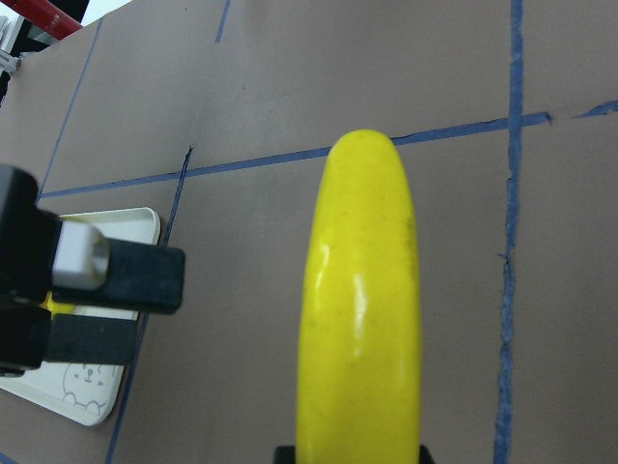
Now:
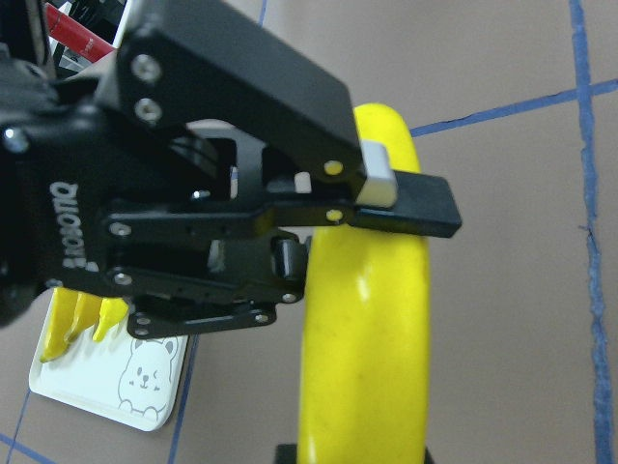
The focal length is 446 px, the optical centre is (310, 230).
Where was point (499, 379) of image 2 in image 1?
hidden
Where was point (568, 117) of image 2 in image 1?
[498, 145]
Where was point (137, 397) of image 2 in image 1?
[81, 391]
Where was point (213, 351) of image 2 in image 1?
[156, 350]
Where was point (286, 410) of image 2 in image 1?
[220, 413]
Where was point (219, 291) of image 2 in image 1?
moved
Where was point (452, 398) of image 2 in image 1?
hidden
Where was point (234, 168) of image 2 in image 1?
moved
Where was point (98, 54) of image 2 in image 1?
[64, 31]
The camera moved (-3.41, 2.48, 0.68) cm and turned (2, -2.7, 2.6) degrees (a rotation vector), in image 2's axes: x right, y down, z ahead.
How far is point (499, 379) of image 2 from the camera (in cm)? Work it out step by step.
Same point in image 1: hidden, so can't triangulate
Depth: about 31.0 cm
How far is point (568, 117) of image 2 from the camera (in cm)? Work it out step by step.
Same point in image 1: (498, 145)
Lens distortion: small
With the camera's turn undone = (498, 145) rotated by (-2, 2.7, -2.6) degrees = (518, 150)
Shift in x = 518 - 568 = -50 px
Pixels from centre = 518 - 310 = 208 px
Depth = (focal length * move right - pixels from centre * move ahead) / shift = (446 * (-3.41) - 208 * 0.68) / (-50) = (-1520.86 - 141.44) / (-50) = -1662.3 / (-50) = 33.2 cm
